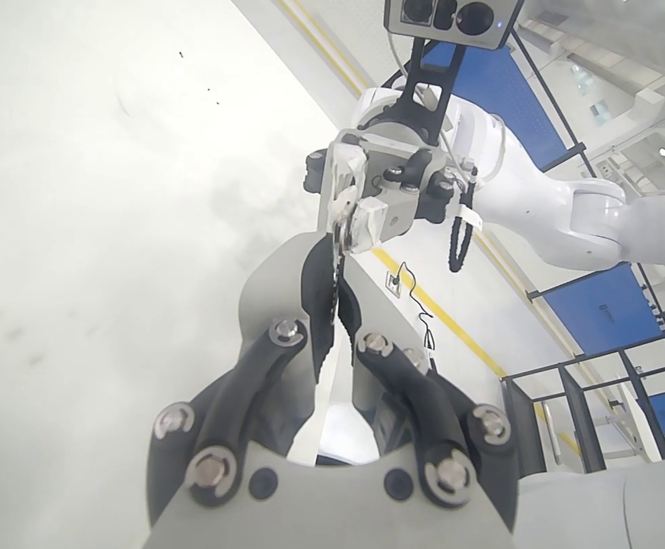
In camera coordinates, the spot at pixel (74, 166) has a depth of 22 centimeters.
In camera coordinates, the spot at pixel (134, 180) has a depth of 25 centimeters.
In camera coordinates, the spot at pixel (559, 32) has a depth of 487 centimeters.
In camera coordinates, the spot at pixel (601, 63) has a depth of 458 centimeters.
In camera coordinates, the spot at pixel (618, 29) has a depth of 435 centimeters.
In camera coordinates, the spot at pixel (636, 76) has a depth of 431 centimeters.
